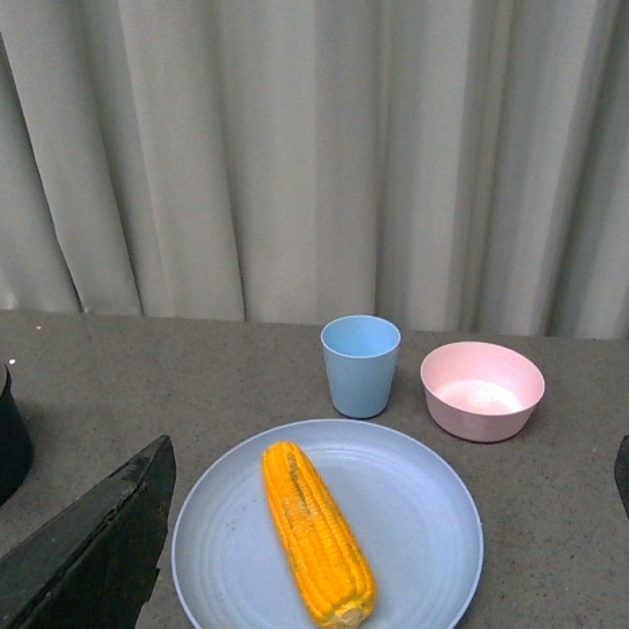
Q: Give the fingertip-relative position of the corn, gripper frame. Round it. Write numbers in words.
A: One inch to the left, nine inches down, five inches forward
